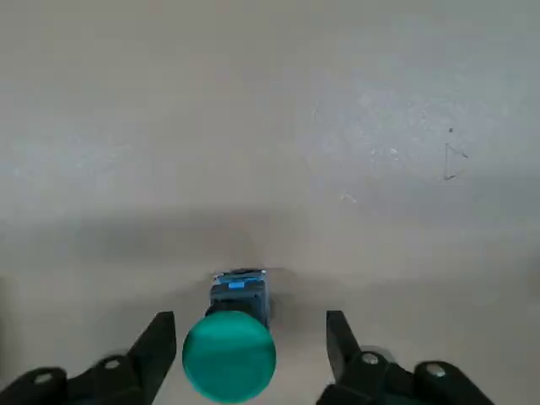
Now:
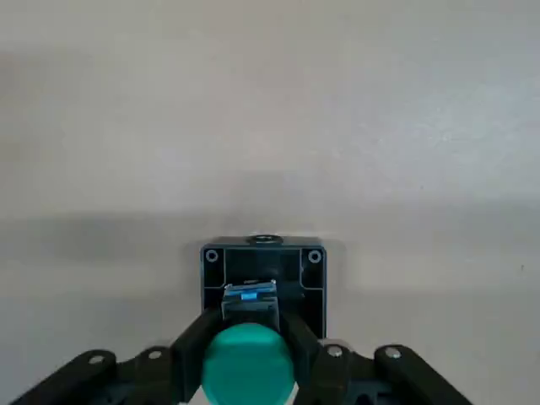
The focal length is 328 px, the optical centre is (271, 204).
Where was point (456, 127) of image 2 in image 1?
[88, 154]
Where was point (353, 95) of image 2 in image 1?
out of view
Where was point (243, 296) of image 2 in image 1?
moved
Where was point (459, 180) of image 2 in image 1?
[98, 206]
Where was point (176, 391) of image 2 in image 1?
on the gripper
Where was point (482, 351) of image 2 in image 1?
hidden
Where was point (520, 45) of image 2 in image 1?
[138, 68]
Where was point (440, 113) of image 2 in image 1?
[71, 141]
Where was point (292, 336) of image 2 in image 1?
moved
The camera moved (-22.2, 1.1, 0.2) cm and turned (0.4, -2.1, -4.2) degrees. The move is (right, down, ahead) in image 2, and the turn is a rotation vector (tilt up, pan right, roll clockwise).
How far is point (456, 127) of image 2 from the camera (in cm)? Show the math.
Same point in image 1: (88, 154)
Lens distortion: small
With the camera's turn undone = (88, 154) rotated by (-0.4, 2.1, 4.2) degrees = (108, 145)
Parallax in x = 108 - 456 = -348 px
Pixels from centre = 108 - 271 = -163 px
Depth = (focal length · move right - pixels from centre · move ahead) / parallax = (328 · (-22.2) - (-163) · 0.2) / (-348) = (-7281.6 - (-32.6)) / (-348) = -7249 / (-348) = 20.8 cm
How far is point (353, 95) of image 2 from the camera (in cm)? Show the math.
Same point in image 1: out of view, so can't triangulate
Estimated depth ≈ 21.0 cm
